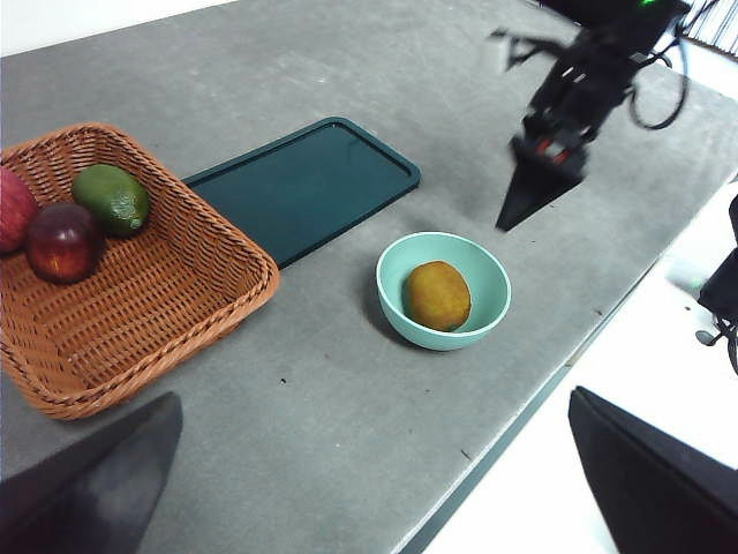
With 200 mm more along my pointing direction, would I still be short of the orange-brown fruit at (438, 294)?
yes
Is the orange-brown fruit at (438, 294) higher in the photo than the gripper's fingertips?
yes
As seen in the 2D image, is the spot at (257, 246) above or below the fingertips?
above
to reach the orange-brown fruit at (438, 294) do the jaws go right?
yes
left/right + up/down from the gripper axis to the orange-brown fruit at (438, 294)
right by 53 mm, down by 106 mm
